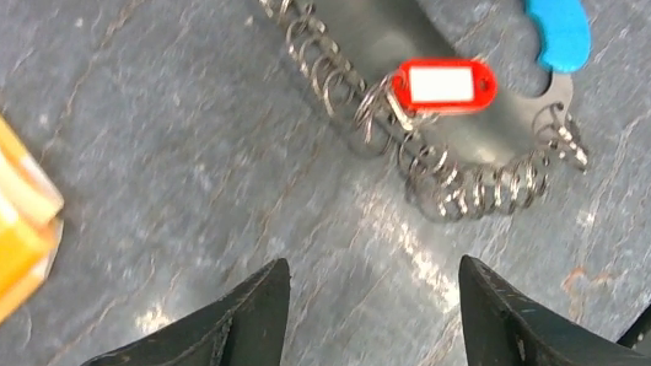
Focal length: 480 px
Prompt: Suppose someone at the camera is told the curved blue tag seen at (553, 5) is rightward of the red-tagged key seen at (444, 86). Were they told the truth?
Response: Yes

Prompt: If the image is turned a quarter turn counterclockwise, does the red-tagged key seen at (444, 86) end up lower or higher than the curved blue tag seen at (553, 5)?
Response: Lower

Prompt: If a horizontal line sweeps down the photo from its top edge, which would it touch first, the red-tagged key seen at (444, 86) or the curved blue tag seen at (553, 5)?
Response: The curved blue tag

